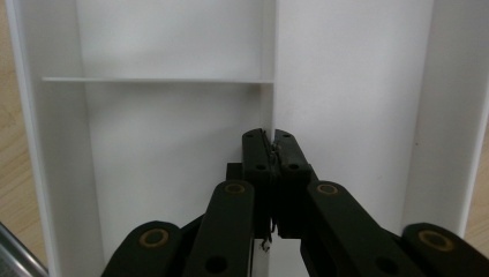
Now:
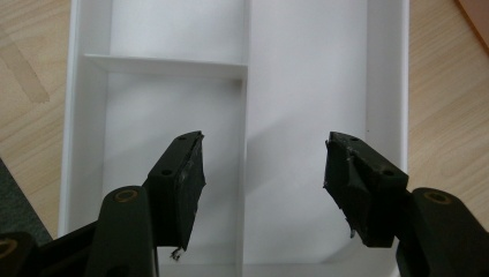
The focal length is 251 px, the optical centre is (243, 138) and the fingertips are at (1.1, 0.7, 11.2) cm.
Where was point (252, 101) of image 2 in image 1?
[278, 118]
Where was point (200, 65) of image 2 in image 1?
[207, 83]
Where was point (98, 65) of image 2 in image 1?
[67, 83]
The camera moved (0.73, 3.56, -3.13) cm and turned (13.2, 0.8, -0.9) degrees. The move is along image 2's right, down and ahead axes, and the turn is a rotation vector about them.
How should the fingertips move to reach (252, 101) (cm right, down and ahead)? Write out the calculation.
Same point in image 1: (278, 118)
Lens distortion: small
Corrected for the turn = (278, 118) rotated by (-13.2, -0.8, 0.9) degrees = (275, 177)
Shift in y = 177 - 101 = 76 px
Pixels from centre = 177 - 138 = 39 px
Depth = (focal length * move down - pixels from centre * move ahead) / shift = (251 * 3.56 - 39 * (-3.13)) / 76 = (893.56 - (-122.07)) / 76 = 1015.63 / 76 = 13.4 cm
Right of the camera = (x - centre x) * depth / focal length = (252 - 243) * 13.4 / 251 = 0.5 cm
Down from the camera = (y - centre y) * depth / focal length = (101 - 138) * 13.4 / 251 = -2.0 cm
From the fingertips = (right, down, depth) - fingertips = (0.5, -2.0, 13.4) - (1.1, 0.7, 11.2) = (-0.6, -2.7, 2.2) cm
Would closing now pinch that exact spot? no
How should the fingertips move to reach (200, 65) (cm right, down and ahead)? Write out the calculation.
Same point in image 1: (207, 83)
Lens distortion: small
Corrected for the turn = (207, 83) rotated by (-13.2, -0.8, 0.9) degrees = (205, 141)
Shift in y = 141 - 65 = 76 px
Pixels from centre = 141 - 138 = 3 px
Depth = (focal length * move down - pixels from centre * move ahead) / shift = (251 * 3.56 - 3 * (-3.13)) / 76 = (893.56 - (-9.39)) / 76 = 902.95 / 76 = 11.9 cm
Right of the camera = (x - centre x) * depth / focal length = (200 - 243) * 11.9 / 251 = -2.0 cm
Down from the camera = (y - centre y) * depth / focal length = (65 - 138) * 11.9 / 251 = -3.5 cm
From the fingertips = (right, down, depth) - fingertips = (-2.0, -3.5, 11.9) - (1.1, 0.7, 11.2) = (-3.1, -4.2, 0.7) cm
Would closing now pinch that exact spot? no
